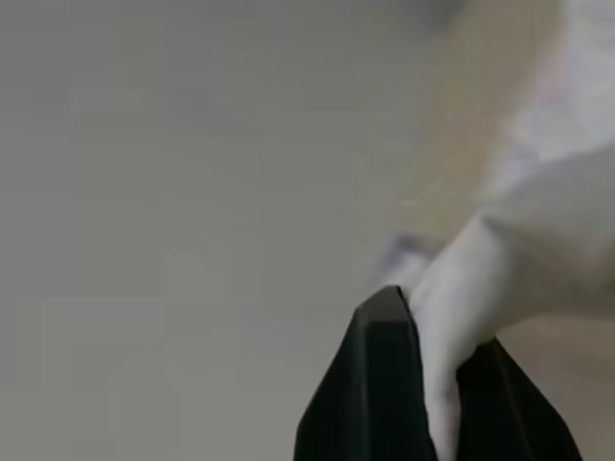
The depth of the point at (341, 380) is 7 cm.
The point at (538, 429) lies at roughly 6 cm from the camera.
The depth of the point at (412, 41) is 90 cm.
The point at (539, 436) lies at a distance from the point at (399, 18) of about 92 cm.
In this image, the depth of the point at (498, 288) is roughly 7 cm.
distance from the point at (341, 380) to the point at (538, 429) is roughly 2 cm
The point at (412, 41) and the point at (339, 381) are 90 cm apart.
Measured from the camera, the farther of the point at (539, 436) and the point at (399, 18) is the point at (399, 18).
